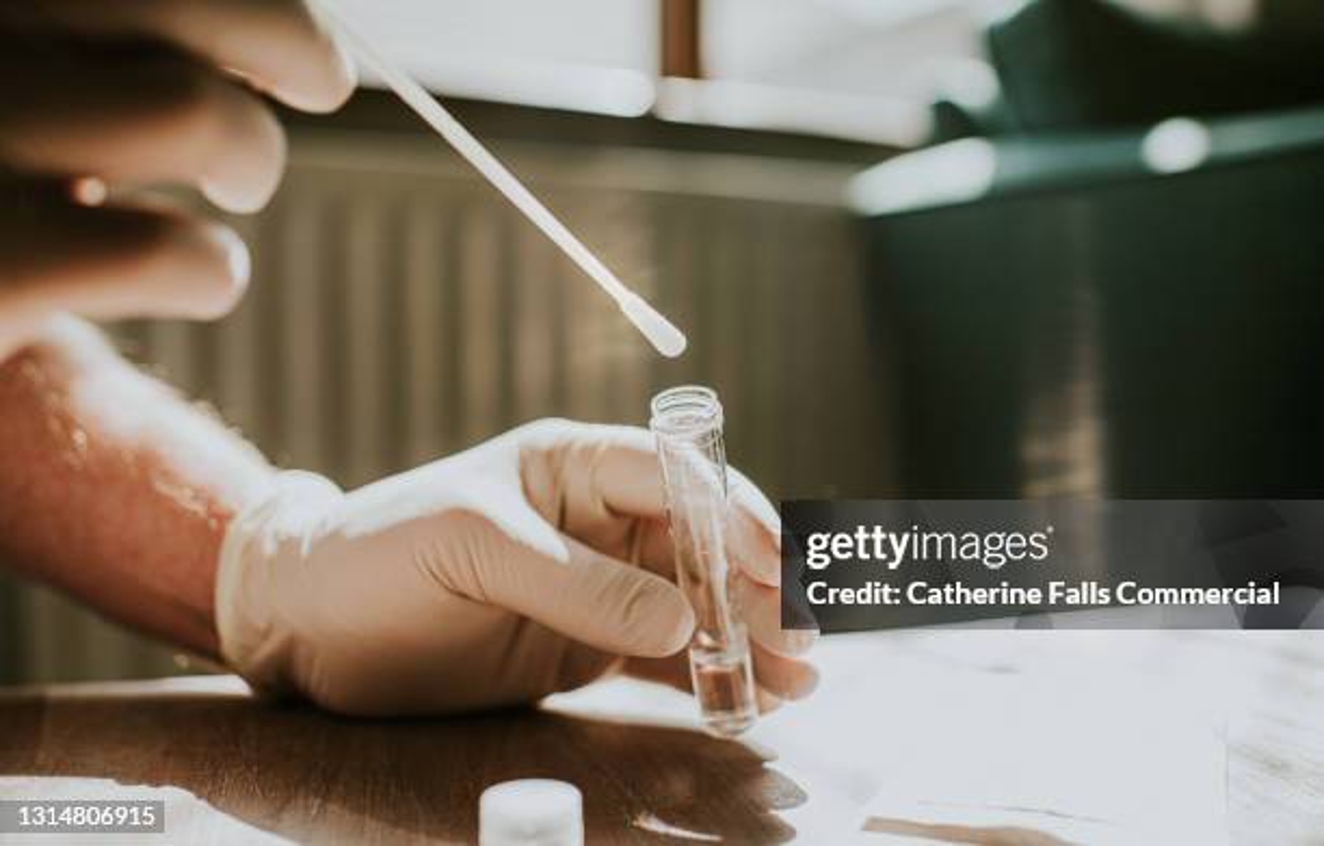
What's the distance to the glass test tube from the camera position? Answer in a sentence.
The camera sees the glass test tube at a depth of 53.1cm.
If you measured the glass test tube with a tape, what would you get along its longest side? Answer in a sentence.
Tip to tip, the glass test tube measures about 10.0cm.
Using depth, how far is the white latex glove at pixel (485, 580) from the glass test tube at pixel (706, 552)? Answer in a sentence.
In the real scene, the white latex glove at pixel (485, 580) and the glass test tube at pixel (706, 552) are separated by 6.5cm, point to point.
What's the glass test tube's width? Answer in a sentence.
Width-wise, the glass test tube comes in at 1.4cm.
